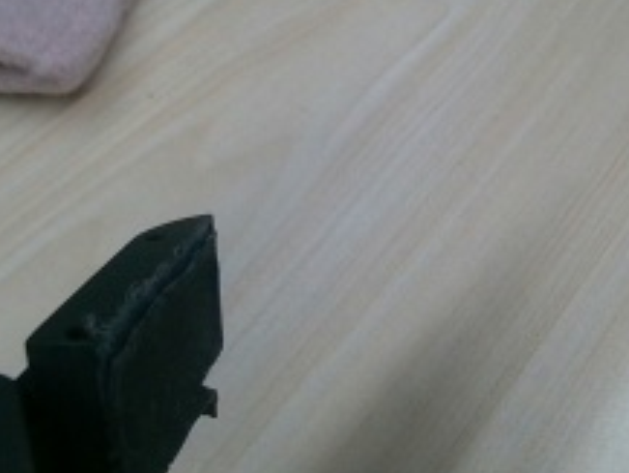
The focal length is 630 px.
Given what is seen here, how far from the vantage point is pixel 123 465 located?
7.1 cm

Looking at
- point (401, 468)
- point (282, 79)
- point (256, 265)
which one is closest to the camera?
point (401, 468)

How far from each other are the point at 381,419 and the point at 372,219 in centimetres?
5.3

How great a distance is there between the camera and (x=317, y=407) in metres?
0.151

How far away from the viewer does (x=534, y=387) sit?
15.0 centimetres

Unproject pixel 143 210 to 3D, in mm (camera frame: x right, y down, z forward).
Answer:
(-45, -7, 175)

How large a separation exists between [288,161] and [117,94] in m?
0.056

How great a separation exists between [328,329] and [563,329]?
0.197ft

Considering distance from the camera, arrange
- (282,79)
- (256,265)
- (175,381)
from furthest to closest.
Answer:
(282,79) > (256,265) > (175,381)

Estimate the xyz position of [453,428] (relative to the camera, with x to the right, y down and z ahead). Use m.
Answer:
(0.033, 0.045, 0.147)

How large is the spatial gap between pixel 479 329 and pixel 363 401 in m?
0.034

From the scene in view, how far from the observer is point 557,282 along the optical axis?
16.1cm

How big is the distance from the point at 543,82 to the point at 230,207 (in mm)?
103

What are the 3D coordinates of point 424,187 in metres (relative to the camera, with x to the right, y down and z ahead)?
(0.031, -0.014, 0.174)

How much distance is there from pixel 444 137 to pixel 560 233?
0.142 feet

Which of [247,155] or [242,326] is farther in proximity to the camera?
[247,155]

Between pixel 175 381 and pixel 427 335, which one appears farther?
pixel 427 335

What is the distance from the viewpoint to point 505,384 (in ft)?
0.495

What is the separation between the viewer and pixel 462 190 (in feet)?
0.569

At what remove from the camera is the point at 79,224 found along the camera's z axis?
174 millimetres

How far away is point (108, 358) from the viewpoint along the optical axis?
0.224ft

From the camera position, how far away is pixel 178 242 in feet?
0.292

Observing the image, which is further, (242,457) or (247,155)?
(247,155)
